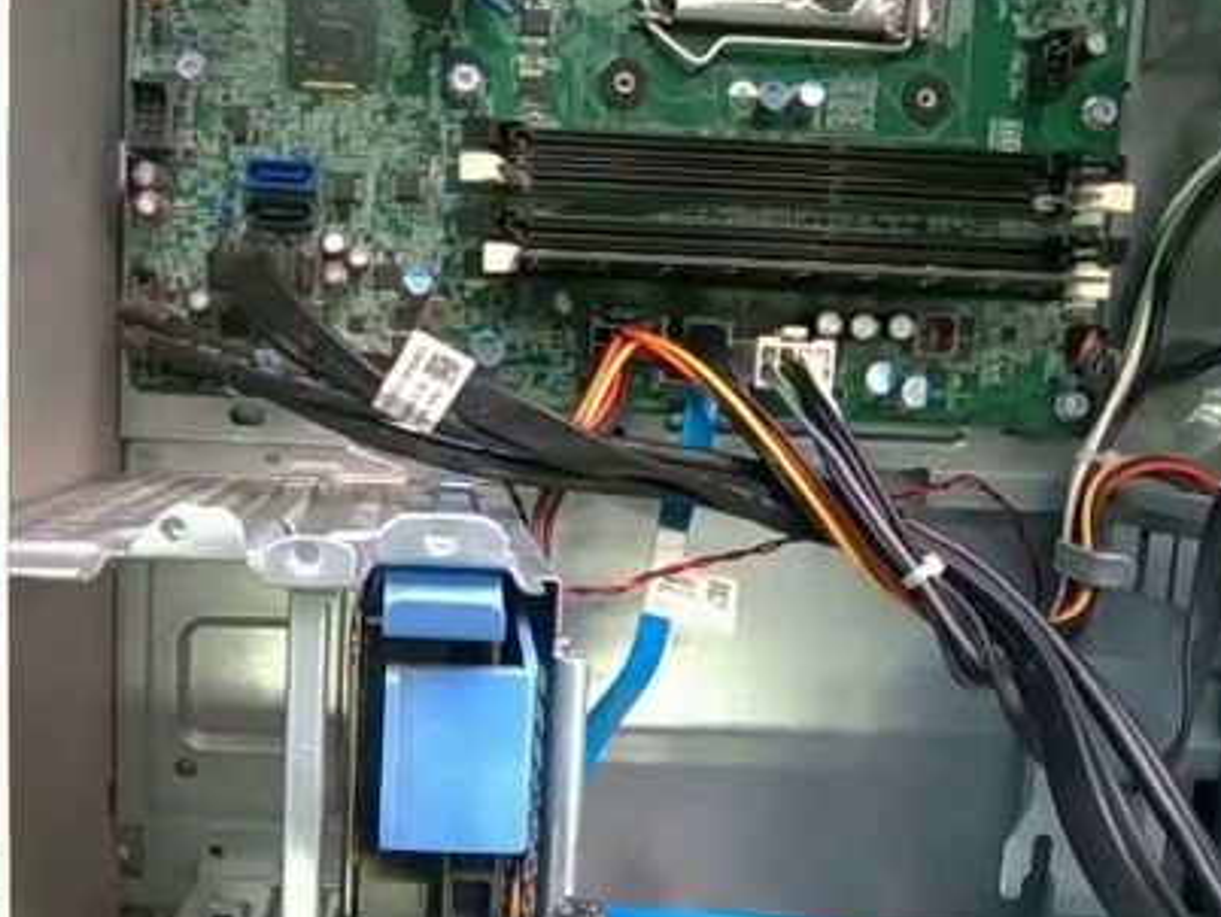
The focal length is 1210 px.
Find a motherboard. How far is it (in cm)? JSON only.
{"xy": [733, 56], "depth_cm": 29.1}
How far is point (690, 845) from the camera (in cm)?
33.3
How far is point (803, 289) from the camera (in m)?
0.29
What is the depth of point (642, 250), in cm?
28.4
